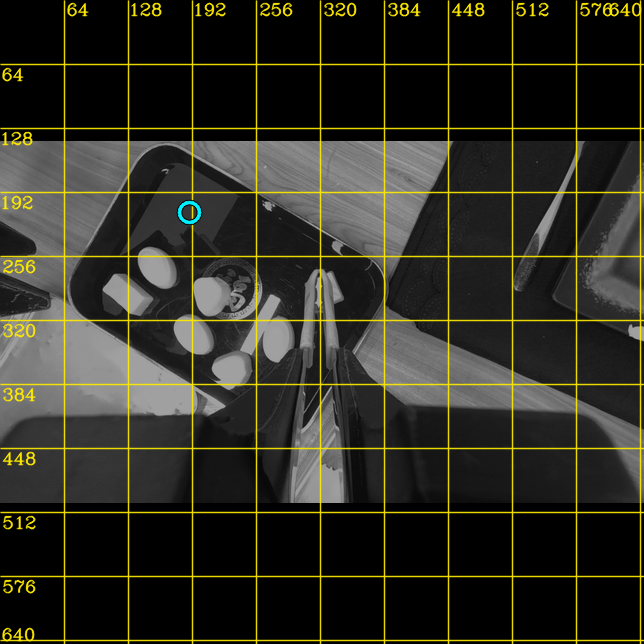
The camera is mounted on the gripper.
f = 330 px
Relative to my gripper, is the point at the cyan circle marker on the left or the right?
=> left
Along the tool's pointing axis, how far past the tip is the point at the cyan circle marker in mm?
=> roughly 173 mm
